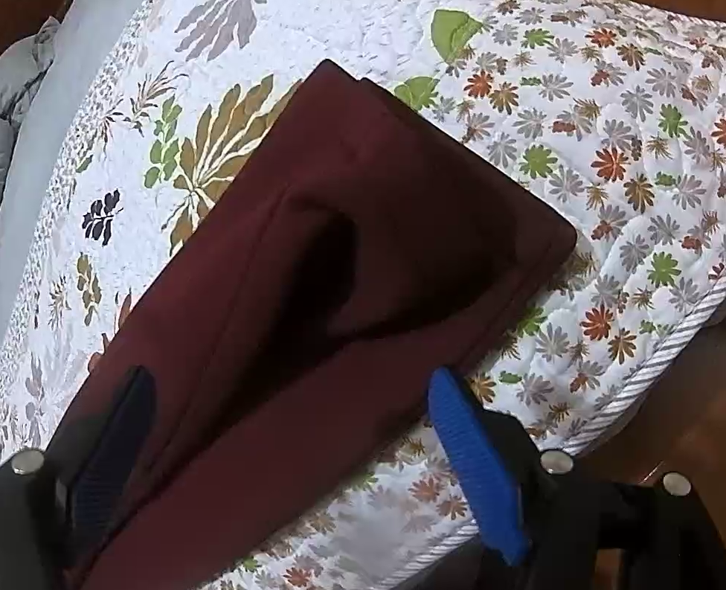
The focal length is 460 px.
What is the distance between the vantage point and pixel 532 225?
0.165 meters

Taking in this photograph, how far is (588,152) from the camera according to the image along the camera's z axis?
0.160 m

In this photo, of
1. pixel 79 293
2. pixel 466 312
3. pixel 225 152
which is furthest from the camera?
pixel 79 293

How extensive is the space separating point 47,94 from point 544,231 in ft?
4.406

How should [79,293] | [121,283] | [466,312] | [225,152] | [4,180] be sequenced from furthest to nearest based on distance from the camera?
[4,180]
[79,293]
[121,283]
[225,152]
[466,312]

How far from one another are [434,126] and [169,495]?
279mm

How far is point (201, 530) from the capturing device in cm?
25.0

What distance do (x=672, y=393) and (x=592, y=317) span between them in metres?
0.485

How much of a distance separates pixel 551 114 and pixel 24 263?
39.07 inches

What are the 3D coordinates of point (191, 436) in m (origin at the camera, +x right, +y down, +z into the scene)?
(-0.101, 0.088, 0.254)

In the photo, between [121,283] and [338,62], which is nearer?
[338,62]

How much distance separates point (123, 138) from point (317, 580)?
0.463m

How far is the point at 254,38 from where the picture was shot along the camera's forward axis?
0.314 metres

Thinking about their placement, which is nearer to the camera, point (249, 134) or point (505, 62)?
point (505, 62)

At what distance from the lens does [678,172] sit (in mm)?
147

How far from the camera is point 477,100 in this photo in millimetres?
188

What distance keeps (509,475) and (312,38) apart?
28.5 cm

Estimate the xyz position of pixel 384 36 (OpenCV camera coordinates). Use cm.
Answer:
(1.7, -14.5, 22.9)

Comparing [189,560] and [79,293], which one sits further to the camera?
[79,293]

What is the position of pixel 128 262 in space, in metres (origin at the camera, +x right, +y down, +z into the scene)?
(-0.210, -0.027, 0.371)

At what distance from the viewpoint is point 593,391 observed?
17.0cm

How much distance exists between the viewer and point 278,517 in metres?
0.220

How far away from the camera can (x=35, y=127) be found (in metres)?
0.951
